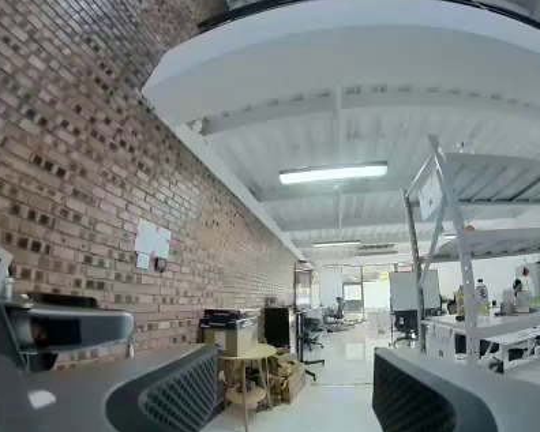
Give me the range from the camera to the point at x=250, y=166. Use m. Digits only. 2.793
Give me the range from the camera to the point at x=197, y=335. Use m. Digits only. 1.548
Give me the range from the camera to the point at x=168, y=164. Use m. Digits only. 1.560
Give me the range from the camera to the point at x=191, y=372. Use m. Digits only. 0.077
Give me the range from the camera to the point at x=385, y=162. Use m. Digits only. 1.903
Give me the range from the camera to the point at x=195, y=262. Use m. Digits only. 1.727
